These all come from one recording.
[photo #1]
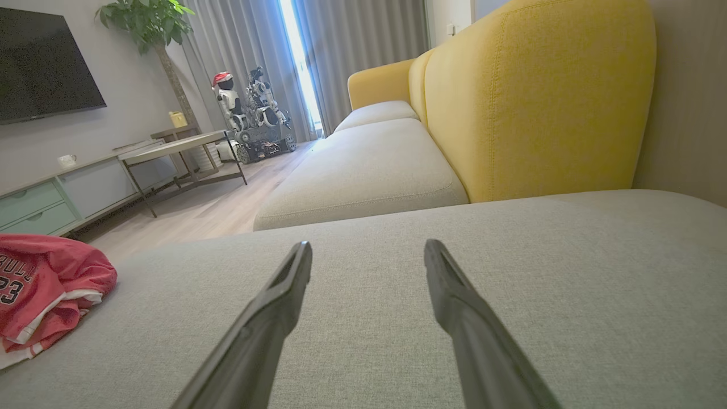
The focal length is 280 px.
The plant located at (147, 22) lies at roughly 2.70 metres from the camera.
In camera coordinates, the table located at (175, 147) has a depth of 1.96 metres.
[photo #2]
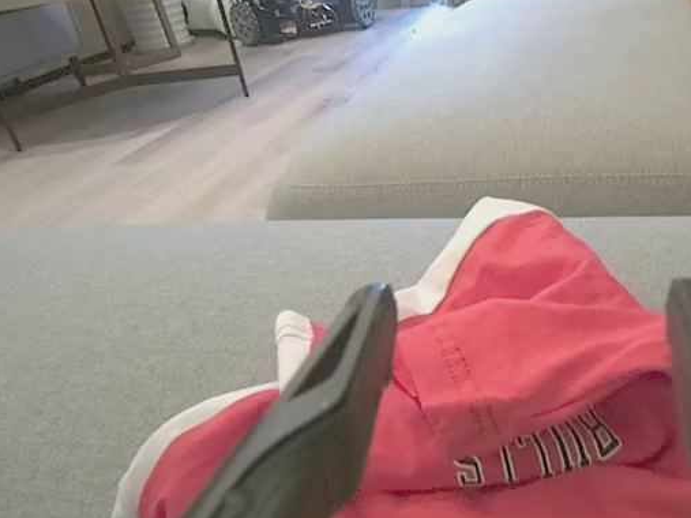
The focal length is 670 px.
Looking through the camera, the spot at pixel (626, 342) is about 0.20 metres away.
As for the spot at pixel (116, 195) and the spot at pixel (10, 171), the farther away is the spot at pixel (10, 171).
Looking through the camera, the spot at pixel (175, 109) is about 2.56 metres away.
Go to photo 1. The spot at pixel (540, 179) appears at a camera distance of 0.56 metres.
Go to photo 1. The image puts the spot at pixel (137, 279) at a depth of 0.46 metres.
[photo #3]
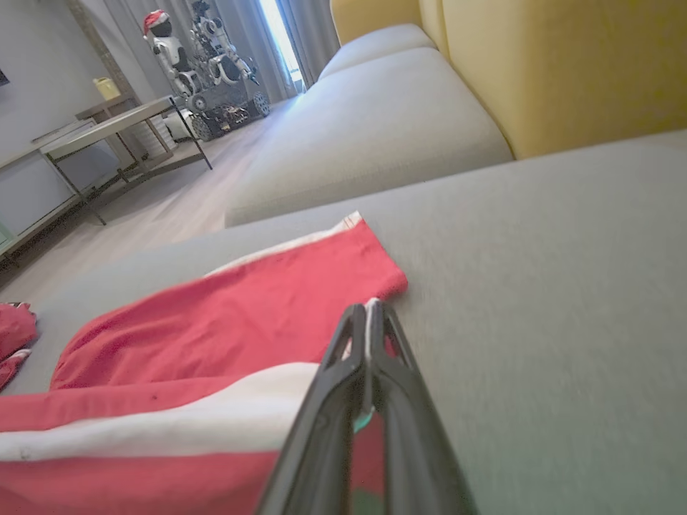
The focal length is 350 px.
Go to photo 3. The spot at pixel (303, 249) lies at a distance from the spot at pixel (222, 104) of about 3.39 metres.
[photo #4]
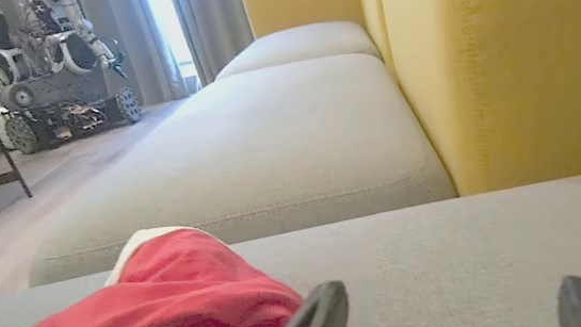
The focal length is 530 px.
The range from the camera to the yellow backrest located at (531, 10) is 0.54 metres.
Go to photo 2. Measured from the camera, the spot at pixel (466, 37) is 1.11 metres away.
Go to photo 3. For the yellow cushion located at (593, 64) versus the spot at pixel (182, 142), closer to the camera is the yellow cushion located at (593, 64).
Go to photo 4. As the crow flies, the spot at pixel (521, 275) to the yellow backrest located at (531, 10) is 0.34 metres.
